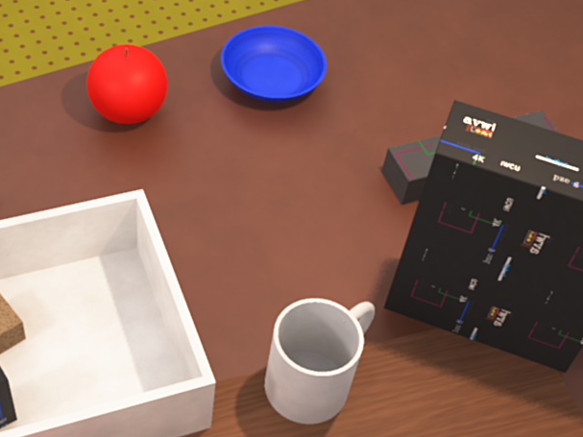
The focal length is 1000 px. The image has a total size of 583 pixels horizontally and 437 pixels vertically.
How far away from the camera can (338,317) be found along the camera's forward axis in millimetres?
814

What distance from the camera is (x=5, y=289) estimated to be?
2.856 feet

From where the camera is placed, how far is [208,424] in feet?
2.649

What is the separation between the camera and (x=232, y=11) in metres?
2.163

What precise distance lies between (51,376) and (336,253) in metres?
0.288

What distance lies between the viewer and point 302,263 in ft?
3.050

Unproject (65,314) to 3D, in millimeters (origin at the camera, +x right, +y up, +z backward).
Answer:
(-197, -84, -862)

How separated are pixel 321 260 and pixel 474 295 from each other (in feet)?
0.507

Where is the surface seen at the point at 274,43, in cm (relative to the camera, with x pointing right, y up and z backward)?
(-1.9, 19.3, -109.8)

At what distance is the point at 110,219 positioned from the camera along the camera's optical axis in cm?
87.0

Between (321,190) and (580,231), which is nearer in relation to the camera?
(580,231)

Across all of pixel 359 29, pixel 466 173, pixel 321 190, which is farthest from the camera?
pixel 359 29

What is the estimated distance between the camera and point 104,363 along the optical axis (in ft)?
2.743

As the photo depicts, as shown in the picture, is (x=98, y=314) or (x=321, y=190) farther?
(x=321, y=190)

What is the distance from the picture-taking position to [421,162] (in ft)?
3.203

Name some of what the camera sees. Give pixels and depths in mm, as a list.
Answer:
- bowl [273,62]: 1091 mm
- mug [315,349]: 862 mm

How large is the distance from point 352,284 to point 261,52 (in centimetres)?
31.3

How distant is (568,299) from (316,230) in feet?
0.821
